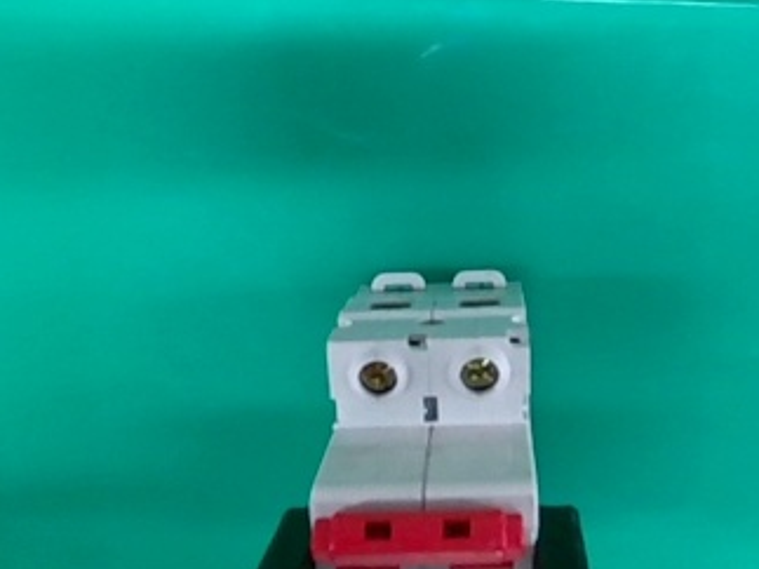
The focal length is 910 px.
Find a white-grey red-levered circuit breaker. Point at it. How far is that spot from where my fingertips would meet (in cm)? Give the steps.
Where the fingertips would meet: pixel (429, 556), depth ≈ 16.4 cm
White-grey red-levered circuit breaker: pixel (424, 492), depth ≈ 14.1 cm
Forward = object depth − fingertip depth = 14.1 − 16.4 = -2.3 cm
Right of the fingertips ≈ 0.1 cm
Down from the fingertips ≈ -1.8 cm
Distance = √(forward² + right² + down²) = √((-2.3)² + 0.1² + (-1.8)²) = 2.9 cm
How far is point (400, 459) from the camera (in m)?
0.149
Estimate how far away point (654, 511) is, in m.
0.214
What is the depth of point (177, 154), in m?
0.194
